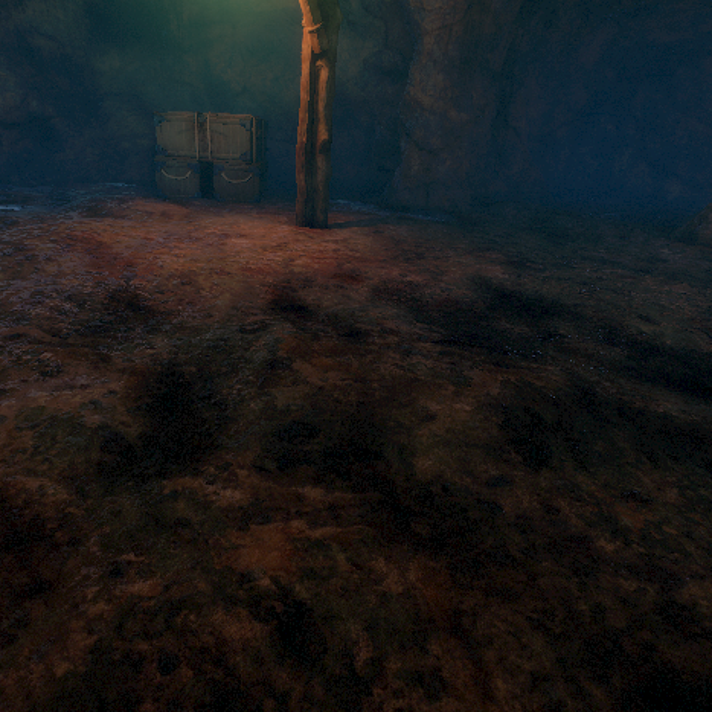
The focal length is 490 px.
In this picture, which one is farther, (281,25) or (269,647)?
(281,25)

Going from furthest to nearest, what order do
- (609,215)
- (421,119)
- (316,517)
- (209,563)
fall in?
(609,215) > (421,119) > (316,517) > (209,563)

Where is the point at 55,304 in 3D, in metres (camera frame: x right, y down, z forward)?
(-2.52, -0.44, 3.89)

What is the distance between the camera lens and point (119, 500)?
2.01 m

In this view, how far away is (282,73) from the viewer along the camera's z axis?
12.5m

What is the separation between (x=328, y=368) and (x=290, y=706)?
1959 millimetres

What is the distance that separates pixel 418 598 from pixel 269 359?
1.87m

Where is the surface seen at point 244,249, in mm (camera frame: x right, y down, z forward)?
(-1456, -1391, 6191)

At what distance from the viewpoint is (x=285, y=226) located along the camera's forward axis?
7.59 metres

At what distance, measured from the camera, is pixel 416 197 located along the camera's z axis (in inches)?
429

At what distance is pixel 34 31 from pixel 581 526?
1505 cm

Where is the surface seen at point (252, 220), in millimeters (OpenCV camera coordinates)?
(-1742, -2268, 7943)

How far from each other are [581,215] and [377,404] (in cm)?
871

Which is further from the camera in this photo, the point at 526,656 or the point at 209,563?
the point at 209,563

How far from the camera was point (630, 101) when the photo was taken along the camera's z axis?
15270mm

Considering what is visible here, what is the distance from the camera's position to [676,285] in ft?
19.1

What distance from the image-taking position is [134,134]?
12191 mm

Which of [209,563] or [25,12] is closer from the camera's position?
[209,563]

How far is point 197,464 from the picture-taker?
2284 mm

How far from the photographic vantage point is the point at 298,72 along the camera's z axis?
12.4 m

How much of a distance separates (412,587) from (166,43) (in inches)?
576

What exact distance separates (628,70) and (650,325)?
13.6 meters

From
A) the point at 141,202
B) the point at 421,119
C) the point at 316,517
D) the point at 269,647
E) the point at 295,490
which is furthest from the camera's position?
the point at 421,119
